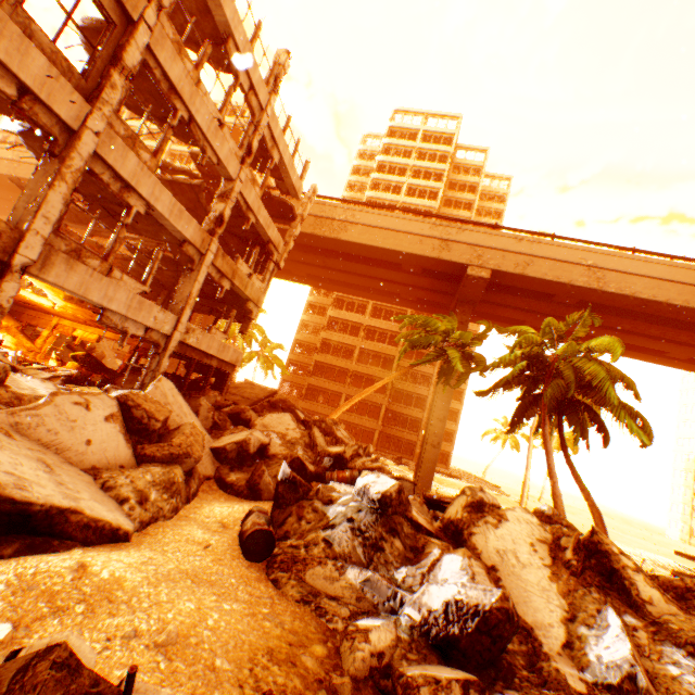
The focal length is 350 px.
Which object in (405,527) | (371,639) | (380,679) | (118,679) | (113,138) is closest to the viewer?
(118,679)

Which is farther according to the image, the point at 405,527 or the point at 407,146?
the point at 407,146

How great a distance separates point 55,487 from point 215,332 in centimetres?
993

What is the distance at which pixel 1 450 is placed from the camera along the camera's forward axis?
436 cm

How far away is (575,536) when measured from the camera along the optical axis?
6.00 metres

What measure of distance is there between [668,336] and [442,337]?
69.2 ft

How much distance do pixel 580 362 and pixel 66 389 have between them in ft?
69.1

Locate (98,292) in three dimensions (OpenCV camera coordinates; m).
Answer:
(-6.08, -1.34, 8.48)

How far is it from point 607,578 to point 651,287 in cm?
2501

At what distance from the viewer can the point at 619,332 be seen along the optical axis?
29016 mm

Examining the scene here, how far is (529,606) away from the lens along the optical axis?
5234 millimetres

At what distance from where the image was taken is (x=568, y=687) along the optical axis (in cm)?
418

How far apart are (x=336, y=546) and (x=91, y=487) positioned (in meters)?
3.89

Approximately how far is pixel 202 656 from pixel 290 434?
30.2ft

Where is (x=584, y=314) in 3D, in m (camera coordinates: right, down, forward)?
(12.26, -1.71, 17.95)

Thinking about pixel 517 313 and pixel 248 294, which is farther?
pixel 517 313

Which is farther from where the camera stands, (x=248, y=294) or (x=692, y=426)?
(x=692, y=426)

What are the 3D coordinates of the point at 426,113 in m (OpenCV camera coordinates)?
(11.36, -33.78, 50.16)

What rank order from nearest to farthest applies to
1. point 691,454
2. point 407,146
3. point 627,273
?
point 627,273, point 407,146, point 691,454

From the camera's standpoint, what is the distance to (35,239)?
6828mm

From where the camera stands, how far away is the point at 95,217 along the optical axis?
8.14 meters

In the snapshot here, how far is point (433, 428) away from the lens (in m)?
26.5

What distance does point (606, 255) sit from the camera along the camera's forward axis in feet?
78.8
